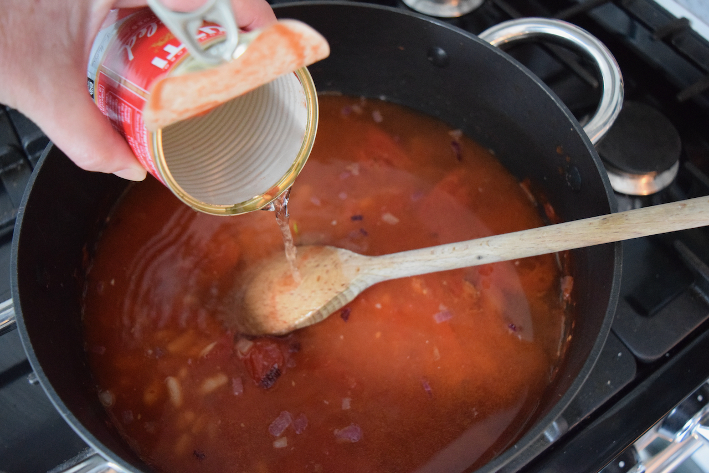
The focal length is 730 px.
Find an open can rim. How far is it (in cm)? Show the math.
Location: (277, 185)
Endpoints: (178, 198), (317, 127)
Span in the image = sqrt((317 - 178)**2 + (198 - 127)**2) = 156 px
Physical span ~ 7.3 cm
Depth = focal length * physical span / span in the image = 730 * 7.3 / 156 = 34.2 cm
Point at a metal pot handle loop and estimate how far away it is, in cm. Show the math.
Location: (579, 43)
Endpoints: (517, 19), (622, 104)
Span in the image = sqrt((622 - 517)**2 + (104 - 19)**2) = 135 px
Physical span ~ 7.4 cm
Depth = focal length * physical span / span in the image = 730 * 7.4 / 135 = 40.0 cm
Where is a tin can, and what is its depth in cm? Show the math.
Location: (212, 138)
Endpoints: (91, 49), (293, 179)
Span in the image = sqrt((293 - 91)**2 + (179 - 49)**2) = 240 px
Physical span ~ 11.7 cm
Depth = focal length * physical span / span in the image = 730 * 11.7 / 240 = 35.6 cm
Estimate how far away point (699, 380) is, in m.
0.40
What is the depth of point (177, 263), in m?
0.46
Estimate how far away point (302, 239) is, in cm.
47.2
